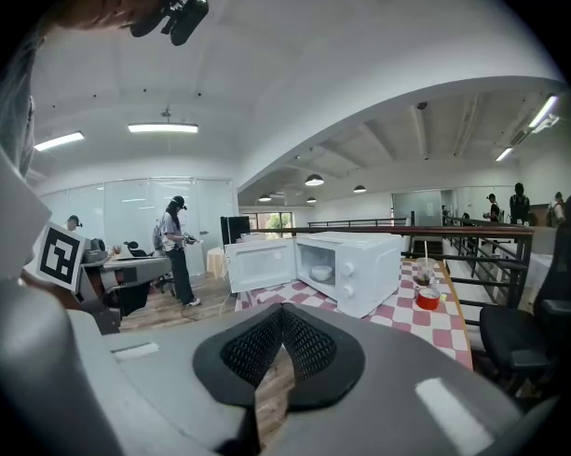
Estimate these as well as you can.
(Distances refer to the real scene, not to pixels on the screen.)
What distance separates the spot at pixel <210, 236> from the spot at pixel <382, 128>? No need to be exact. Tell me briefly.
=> roughly 5.4 m
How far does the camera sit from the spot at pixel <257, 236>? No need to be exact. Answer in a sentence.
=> The depth is 1.8 m.
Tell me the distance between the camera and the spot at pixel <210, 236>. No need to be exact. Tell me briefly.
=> Approximately 3.2 m.
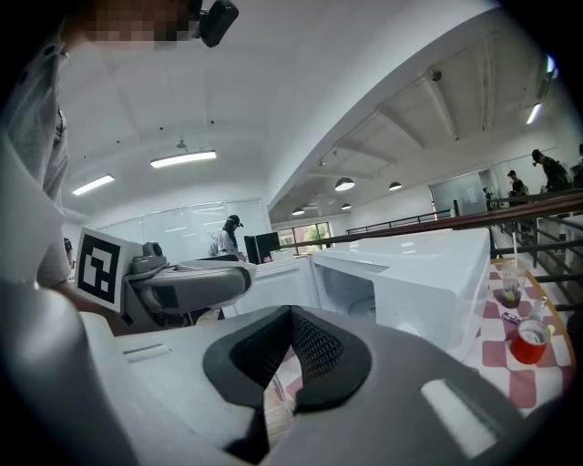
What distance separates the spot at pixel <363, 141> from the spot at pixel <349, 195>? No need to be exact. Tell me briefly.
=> roughly 2.5 m
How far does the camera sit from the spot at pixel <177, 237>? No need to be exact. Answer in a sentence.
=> The depth is 2.7 m.
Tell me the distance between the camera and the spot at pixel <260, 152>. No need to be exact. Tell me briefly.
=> Approximately 3.3 m.
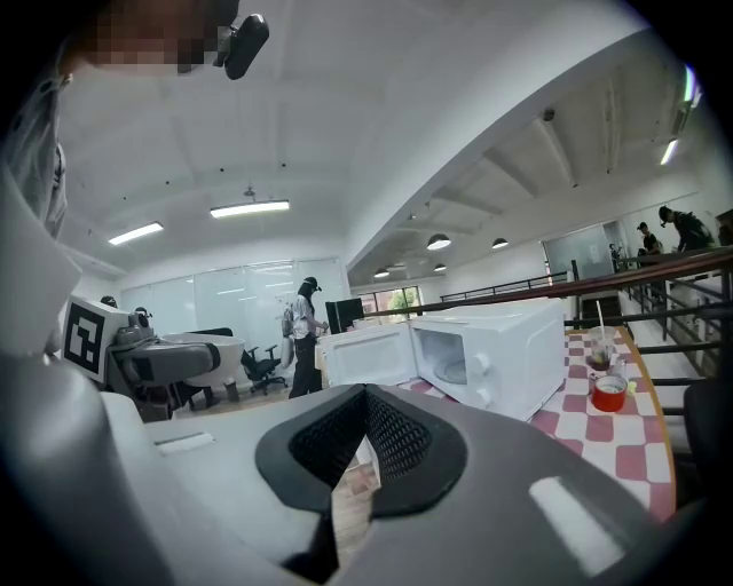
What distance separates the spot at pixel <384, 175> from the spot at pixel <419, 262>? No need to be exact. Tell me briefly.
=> roughly 4.4 m
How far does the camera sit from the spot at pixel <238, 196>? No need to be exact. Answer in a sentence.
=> The depth is 2.6 m.
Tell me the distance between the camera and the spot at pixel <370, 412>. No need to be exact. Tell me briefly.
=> Approximately 0.1 m.
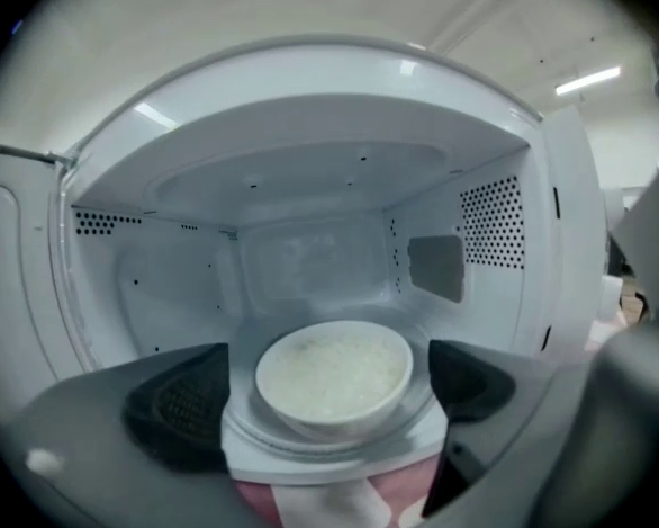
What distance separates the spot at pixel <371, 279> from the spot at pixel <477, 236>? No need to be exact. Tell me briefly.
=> roughly 0.2 m
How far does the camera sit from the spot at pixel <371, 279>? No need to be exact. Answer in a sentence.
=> The depth is 0.3 m.
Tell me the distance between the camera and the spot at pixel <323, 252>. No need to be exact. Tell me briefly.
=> Approximately 0.3 m.
